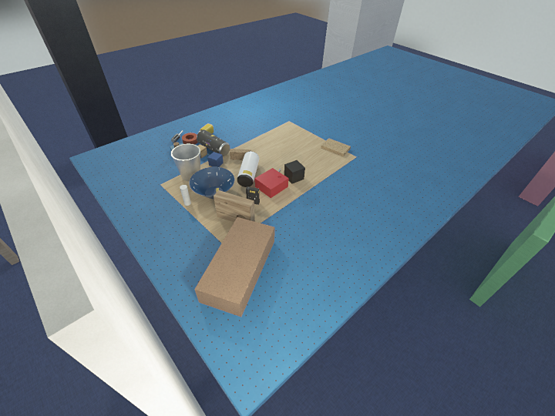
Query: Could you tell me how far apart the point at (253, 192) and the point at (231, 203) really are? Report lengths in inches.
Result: Approx. 3.9 inches.
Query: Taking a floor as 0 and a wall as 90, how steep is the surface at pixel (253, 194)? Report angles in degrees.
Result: Approx. 89 deg.
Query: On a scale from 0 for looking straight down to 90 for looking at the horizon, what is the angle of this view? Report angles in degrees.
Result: Approx. 45 deg.
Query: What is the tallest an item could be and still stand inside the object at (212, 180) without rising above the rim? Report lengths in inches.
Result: Approx. 1.9 inches.
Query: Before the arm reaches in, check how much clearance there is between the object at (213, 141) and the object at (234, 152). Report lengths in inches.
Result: Approx. 0.6 inches.
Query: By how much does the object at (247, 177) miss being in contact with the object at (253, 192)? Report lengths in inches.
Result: Approx. 2.2 inches.
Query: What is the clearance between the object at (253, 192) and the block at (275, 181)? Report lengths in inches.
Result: Approx. 1.5 inches.
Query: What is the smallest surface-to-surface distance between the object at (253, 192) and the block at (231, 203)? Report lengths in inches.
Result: Approx. 2.4 inches.
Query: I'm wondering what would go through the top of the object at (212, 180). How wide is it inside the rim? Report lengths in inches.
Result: Approx. 5.3 inches.
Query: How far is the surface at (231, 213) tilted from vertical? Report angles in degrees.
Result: Approx. 0 deg.
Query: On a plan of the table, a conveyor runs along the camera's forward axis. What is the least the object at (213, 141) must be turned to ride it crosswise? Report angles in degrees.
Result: Approx. 41 deg.
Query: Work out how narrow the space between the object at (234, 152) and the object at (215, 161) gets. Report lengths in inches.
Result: Approx. 1.2 inches.
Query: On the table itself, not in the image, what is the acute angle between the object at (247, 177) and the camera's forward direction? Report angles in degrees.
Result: Approx. 5 deg.
